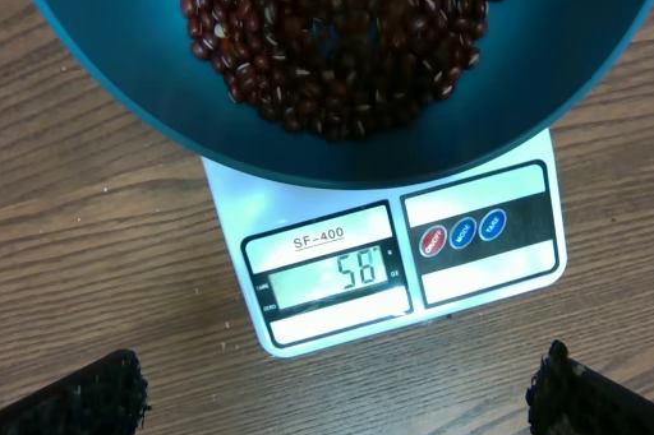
How far away from the fingertips is the white scale located at x=362, y=263?
About 9.7 cm straight-line.
Estimate the left/right move needed to align the gripper with the blue bowl located at x=552, y=46.
That's 6.4 cm to the right.
Compute the distance along the gripper's forward axis from the finger tips to the blue bowl located at x=552, y=46.
About 6.9 cm.
